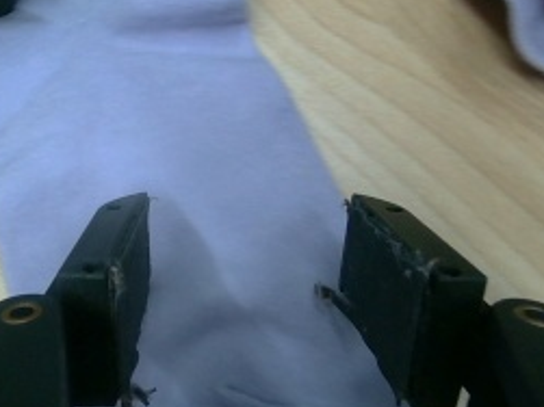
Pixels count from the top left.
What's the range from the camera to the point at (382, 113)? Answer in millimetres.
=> 132 mm
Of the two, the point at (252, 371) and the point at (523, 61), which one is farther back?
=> the point at (523, 61)
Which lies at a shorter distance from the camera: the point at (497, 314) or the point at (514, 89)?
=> the point at (497, 314)
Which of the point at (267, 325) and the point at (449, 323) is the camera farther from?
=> the point at (267, 325)
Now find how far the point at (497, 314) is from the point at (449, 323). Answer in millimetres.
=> 6 mm
